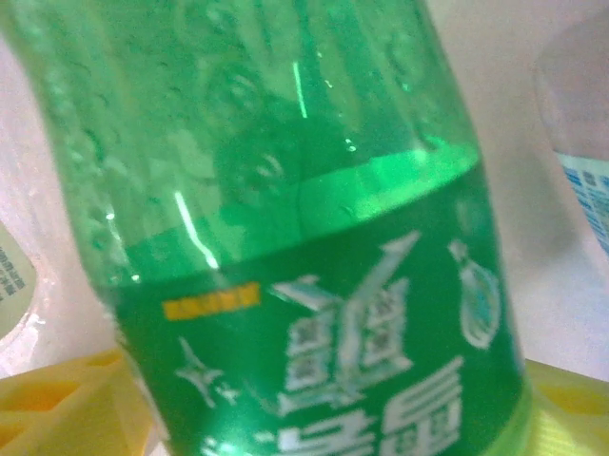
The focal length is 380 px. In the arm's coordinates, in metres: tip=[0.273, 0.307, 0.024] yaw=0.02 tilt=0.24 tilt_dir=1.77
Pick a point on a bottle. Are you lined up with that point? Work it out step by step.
Bottle: at (572, 66)
Spot straight below the gripper: (309, 344)
Gap right in the image ≈ 0.056 m
Gap up in the image ≈ 0.070 m
Image right, in the arm's axes = (cos(yaw), sin(yaw)) = (cos(0.02), sin(0.02)) = (1.000, 0.020)
Image up, in the arm's axes = (-sin(yaw), cos(yaw)) = (-0.020, 1.000)
Move = gap right × image right + gap up × image up = 0.056 × (1.000, 0.020) + 0.070 × (-0.020, 1.000) = (0.055, 0.071) m
Target = tip + move = (0.273, 0.307) + (0.055, 0.071) = (0.328, 0.378) m
Length of the move = √(0.055² + 0.071²) = 0.090 m
Lined up (within 0.02 m)? 0.090 ≥ 0.02, so no
